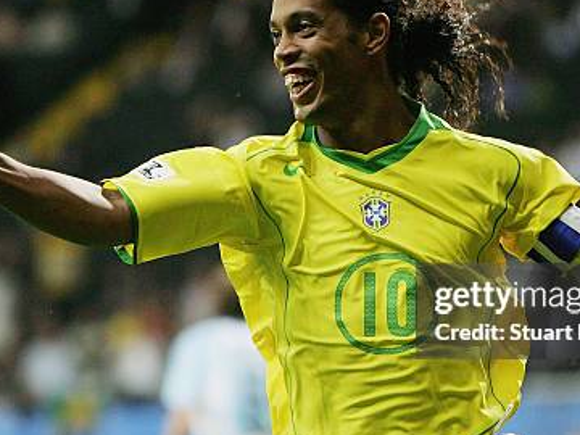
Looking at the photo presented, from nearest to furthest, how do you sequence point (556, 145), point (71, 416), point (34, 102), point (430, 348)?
point (430, 348) < point (71, 416) < point (556, 145) < point (34, 102)

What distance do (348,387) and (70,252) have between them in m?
12.4

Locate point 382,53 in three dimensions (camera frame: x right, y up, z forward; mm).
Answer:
(219, 386, 8012)

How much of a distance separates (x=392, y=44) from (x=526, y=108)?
15481 millimetres

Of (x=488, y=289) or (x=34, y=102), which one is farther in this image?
(x=34, y=102)

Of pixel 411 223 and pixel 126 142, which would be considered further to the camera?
pixel 126 142

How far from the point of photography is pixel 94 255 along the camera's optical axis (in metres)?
19.8

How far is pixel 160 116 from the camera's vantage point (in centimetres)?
2434

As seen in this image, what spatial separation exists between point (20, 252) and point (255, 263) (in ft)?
40.0

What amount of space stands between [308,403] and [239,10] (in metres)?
19.5

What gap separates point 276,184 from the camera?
7.67m

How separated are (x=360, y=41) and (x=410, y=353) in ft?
2.69

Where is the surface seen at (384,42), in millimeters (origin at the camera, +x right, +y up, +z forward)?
(222, 412, 7996)

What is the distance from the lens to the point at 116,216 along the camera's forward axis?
7.15 meters

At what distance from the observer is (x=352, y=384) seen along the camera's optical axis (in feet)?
24.4

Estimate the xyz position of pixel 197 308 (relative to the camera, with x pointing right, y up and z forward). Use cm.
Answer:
(-47, -47, 1737)

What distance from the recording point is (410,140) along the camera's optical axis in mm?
7825

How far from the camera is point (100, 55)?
29858 millimetres

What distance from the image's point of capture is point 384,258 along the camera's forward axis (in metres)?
7.50

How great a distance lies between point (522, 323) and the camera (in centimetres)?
803

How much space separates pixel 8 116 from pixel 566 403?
13.1 metres

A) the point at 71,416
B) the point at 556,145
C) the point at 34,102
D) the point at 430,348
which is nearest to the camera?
the point at 430,348

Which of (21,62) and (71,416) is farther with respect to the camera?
(21,62)
